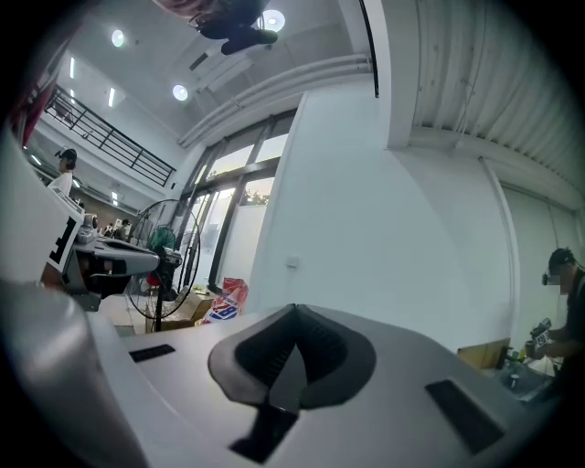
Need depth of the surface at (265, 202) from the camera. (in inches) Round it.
83in
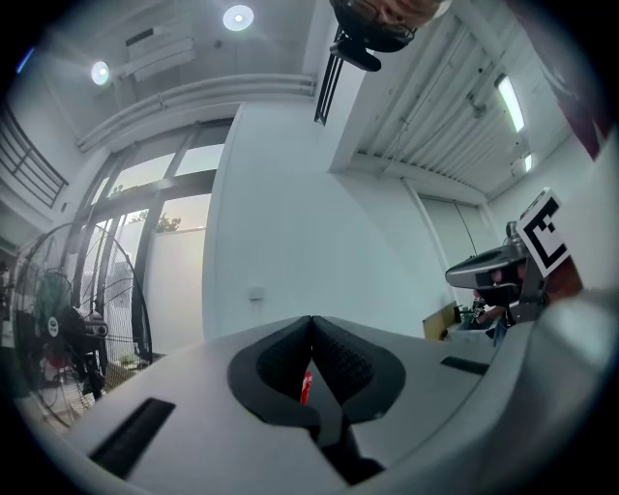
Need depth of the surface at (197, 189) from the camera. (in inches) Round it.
65in
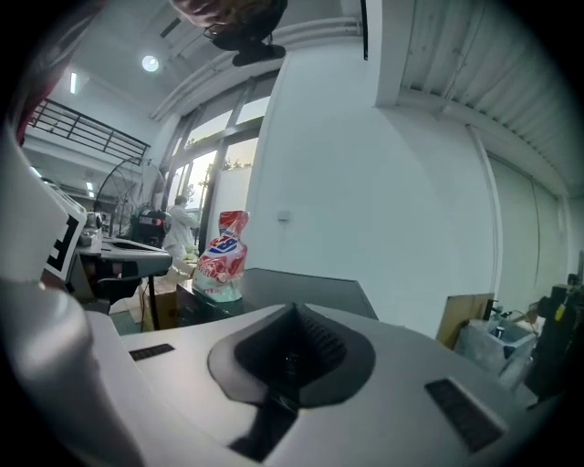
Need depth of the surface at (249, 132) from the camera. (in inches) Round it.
74in
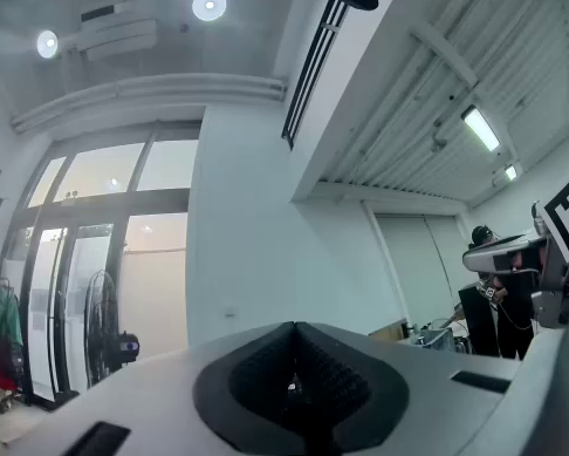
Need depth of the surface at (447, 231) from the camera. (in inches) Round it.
136in
